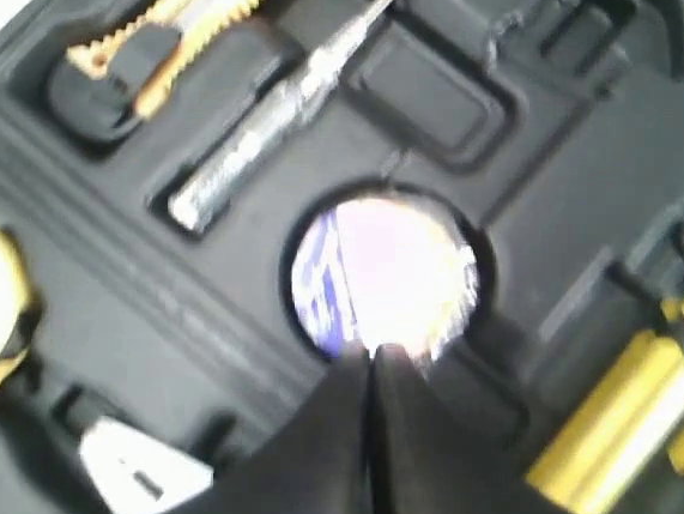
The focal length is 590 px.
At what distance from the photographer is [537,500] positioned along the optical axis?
0.066 meters

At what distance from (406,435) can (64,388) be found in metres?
0.117

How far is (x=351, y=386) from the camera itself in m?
0.096

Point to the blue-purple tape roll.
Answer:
(387, 268)

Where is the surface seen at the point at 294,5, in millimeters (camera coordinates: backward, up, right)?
(-182, 78, -15)

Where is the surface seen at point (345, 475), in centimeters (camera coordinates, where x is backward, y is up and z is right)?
(-7.1, -2.6, 0.0)

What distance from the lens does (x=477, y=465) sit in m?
0.074

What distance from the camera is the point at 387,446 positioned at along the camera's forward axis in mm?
82

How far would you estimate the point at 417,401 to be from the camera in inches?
3.60

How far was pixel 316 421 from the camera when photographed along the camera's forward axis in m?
0.085

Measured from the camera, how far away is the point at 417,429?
0.083 metres

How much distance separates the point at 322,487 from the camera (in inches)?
2.63
